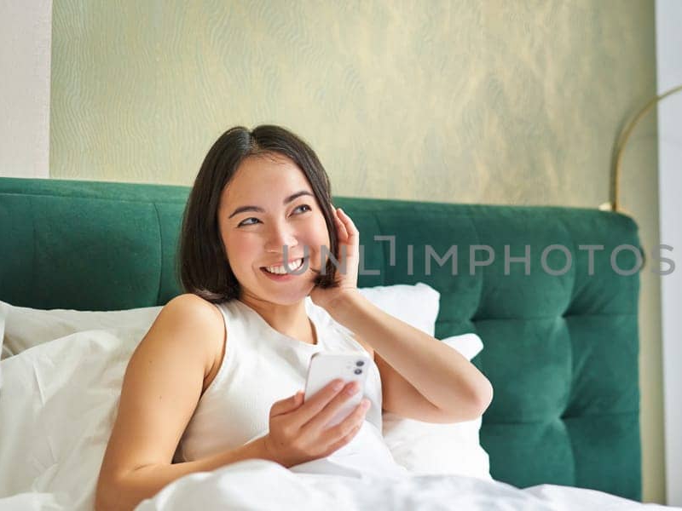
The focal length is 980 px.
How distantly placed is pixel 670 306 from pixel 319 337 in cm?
138

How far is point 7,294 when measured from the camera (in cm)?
144

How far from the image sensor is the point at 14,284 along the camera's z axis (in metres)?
1.44

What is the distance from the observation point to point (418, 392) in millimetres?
1457

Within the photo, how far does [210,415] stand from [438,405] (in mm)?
341

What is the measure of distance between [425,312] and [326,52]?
22.8 inches

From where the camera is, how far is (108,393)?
4.24 ft

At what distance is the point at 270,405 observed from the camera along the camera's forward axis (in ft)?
4.22

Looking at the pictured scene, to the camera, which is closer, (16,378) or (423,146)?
(16,378)

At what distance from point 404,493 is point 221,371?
36cm

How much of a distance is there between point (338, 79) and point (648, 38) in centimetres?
100

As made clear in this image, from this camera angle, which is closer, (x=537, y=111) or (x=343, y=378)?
(x=343, y=378)

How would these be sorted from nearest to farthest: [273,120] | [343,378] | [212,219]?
[343,378] < [212,219] < [273,120]

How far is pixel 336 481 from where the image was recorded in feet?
3.46

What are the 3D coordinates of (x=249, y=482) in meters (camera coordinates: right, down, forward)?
(-0.09, 0.22, 0.97)

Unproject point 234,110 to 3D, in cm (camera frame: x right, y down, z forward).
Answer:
(-19, -26, 180)

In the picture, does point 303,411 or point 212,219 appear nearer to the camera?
point 303,411

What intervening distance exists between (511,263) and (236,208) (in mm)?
789

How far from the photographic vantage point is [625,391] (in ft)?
6.97

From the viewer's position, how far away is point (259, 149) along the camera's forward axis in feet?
4.53

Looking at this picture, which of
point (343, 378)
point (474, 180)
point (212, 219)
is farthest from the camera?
point (474, 180)

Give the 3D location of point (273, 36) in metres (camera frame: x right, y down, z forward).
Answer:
(-0.12, -0.41, 1.86)

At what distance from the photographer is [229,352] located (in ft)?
4.27
